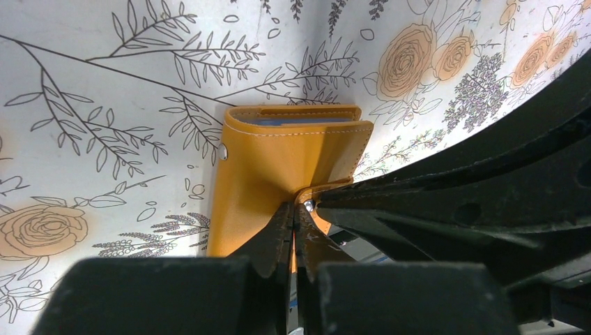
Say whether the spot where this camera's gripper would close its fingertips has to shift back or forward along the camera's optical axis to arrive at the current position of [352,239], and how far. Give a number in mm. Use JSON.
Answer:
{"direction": "forward", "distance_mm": 101}

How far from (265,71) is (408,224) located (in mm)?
83

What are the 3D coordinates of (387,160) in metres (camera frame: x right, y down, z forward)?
(0.062, -0.007, 0.205)

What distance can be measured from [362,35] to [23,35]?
0.12m

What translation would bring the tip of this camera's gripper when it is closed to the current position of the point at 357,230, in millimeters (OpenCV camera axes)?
(32, 11, -1)

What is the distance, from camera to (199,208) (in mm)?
141

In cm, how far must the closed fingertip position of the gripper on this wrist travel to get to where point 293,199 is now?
0.5

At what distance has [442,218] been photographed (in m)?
0.10

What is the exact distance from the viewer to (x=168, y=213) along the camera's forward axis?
133 millimetres

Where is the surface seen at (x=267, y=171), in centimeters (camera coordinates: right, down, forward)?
(-1.2, 0.0, 12.7)

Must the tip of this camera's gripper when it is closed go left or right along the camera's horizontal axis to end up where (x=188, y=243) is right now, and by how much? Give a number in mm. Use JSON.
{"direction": "left", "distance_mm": 53}

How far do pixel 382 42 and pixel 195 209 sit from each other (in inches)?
4.59

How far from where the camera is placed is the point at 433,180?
0.368 feet

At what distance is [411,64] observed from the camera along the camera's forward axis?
158 millimetres

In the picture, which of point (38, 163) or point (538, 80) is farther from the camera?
point (538, 80)

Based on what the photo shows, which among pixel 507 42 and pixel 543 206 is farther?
pixel 507 42

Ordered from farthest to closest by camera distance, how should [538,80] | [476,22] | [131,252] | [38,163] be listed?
[538,80] > [476,22] > [131,252] > [38,163]

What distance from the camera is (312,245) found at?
0.295 feet

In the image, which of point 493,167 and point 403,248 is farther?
point 403,248

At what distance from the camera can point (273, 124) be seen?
124 mm

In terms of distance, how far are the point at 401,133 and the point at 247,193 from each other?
115mm

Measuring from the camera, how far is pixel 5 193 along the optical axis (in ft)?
0.31

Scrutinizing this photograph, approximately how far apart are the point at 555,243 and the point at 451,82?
13.4 centimetres

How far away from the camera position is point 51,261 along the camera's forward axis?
0.12 metres

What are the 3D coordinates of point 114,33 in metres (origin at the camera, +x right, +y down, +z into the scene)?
(-0.052, -0.039, 0.084)

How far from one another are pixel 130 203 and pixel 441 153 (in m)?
0.12

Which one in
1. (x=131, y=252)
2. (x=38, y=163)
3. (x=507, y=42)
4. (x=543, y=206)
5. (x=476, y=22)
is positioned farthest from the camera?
(x=507, y=42)
